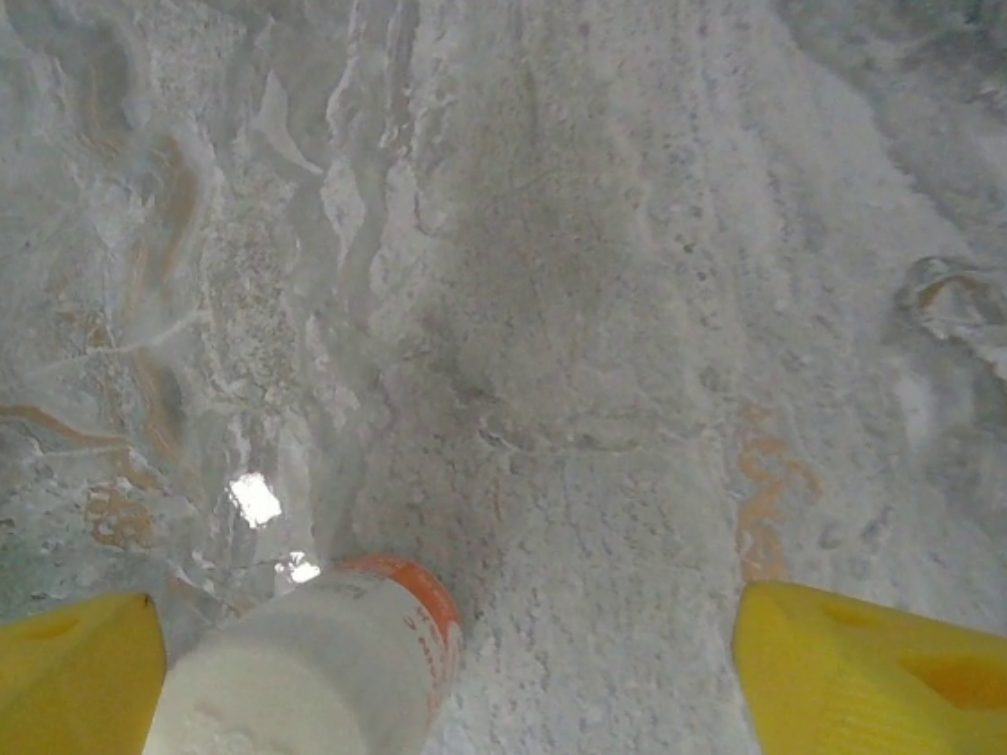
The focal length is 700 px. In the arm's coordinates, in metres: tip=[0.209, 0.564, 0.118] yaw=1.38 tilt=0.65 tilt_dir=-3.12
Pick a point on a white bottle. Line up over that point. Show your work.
White bottle: pixel (320, 691)
Spot straight below the gripper: (504, 558)
Gap right in the picture ≈ -0.022 m
Gap up in the picture ≈ -0.012 m
Picture right, in the arm's axes = (cos(yaw), sin(yaw)) = (cos(1.38), sin(1.38)) = (0.190, 0.982)
Picture up, in the arm's axes = (-sin(yaw), cos(yaw)) = (-0.982, 0.190)
Move = gap right × picture right + gap up × picture up = -0.022 × (0.190, 0.982) + (-0.012) × (-0.982, 0.190) = (0.008, -0.024) m
Goal = tip + move = (0.209, 0.564) + (0.008, -0.024) = (0.217, 0.540) m
Distance to move = √(0.008² + (-0.024)²) = 0.025 m
Lined up before moving (within 0.02 m)? 0.025 ≥ 0.02, so no
